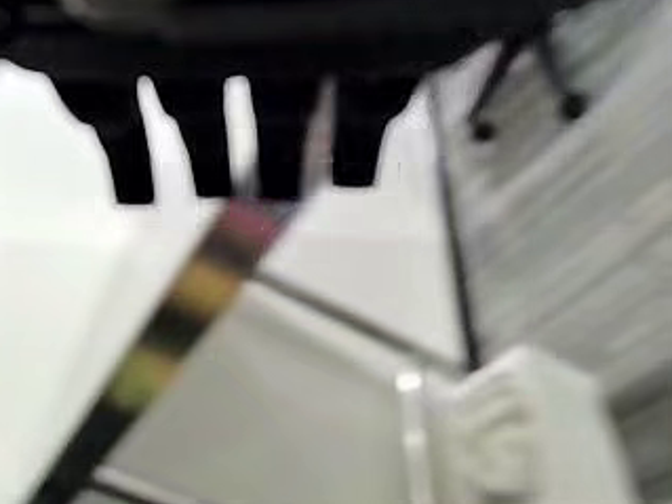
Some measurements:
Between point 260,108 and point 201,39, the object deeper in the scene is point 260,108.
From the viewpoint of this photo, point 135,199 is 11.8 centimeters away.
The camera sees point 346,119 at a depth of 10.5 centimeters.
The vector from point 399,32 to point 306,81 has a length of 2.2 centimeters.
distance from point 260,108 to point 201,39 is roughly 2.7 centimeters
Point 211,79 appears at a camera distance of 8.1 centimeters.
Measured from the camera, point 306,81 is 8.8 centimeters away.
